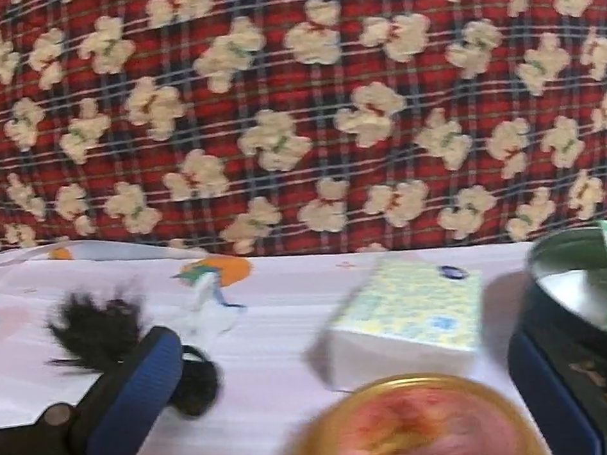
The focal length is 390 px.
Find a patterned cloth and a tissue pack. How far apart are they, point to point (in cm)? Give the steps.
Patterned cloth: at (299, 15), depth ≈ 38.3 cm
Tissue pack: at (413, 319), depth ≈ 23.8 cm
Gap in the image plane ≈ 29.8 cm
Depth gap = 38.3 - 23.8 = 14.5 cm
Distance = √(gap in the image plane² + depth gap²) = √(29.8² + 14.5²) = 33.1 cm
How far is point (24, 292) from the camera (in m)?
0.360
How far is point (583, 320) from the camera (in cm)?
19.9
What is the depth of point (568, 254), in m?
0.369
